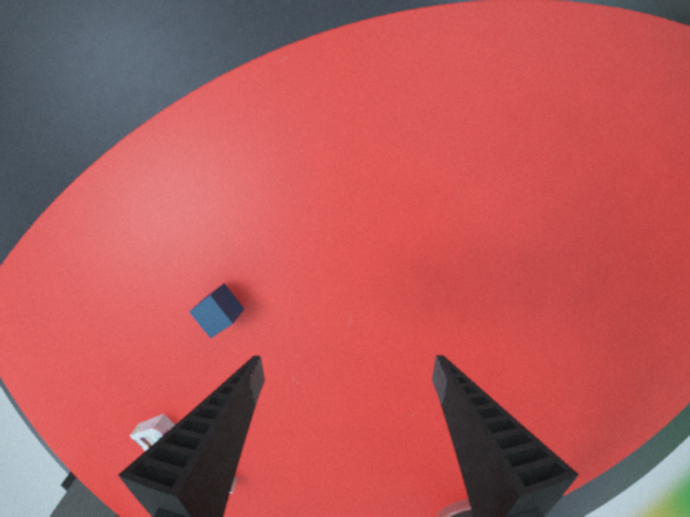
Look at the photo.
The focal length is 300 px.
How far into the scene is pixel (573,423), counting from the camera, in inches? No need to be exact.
12 in.
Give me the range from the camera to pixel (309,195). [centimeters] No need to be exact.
22 cm.
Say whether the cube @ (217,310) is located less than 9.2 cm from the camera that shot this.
No.
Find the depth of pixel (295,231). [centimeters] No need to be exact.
23 cm.
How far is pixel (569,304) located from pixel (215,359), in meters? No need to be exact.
0.37 m.
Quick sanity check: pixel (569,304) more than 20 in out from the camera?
No.
